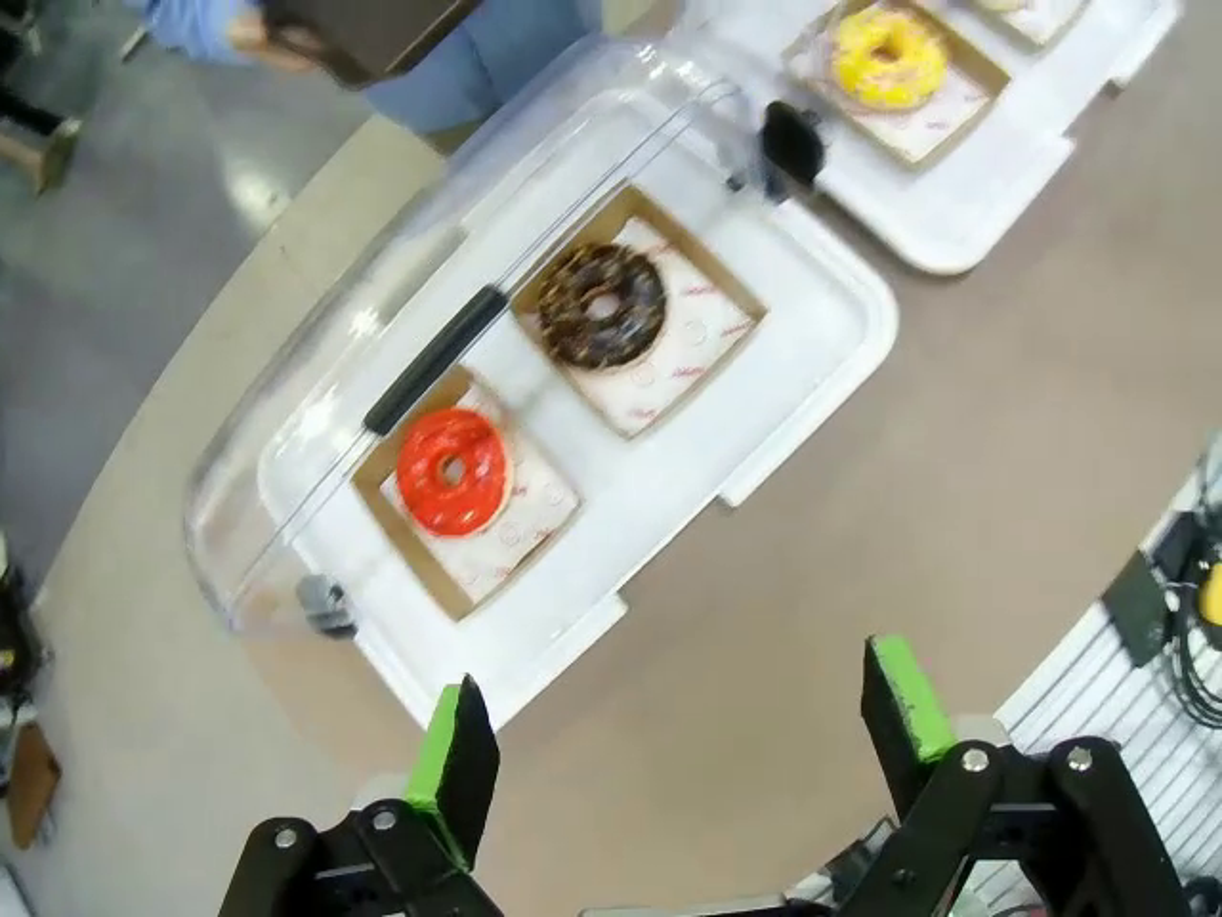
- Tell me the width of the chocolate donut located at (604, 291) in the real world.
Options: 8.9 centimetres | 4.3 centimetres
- 8.9 centimetres
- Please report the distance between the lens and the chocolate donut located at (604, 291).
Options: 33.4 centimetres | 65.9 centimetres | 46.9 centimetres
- 46.9 centimetres
